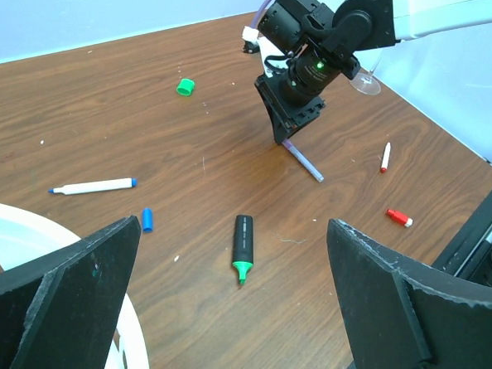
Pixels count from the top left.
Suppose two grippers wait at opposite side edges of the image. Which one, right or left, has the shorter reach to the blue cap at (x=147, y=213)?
left
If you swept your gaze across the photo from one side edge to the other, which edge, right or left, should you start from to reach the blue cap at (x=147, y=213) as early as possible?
left
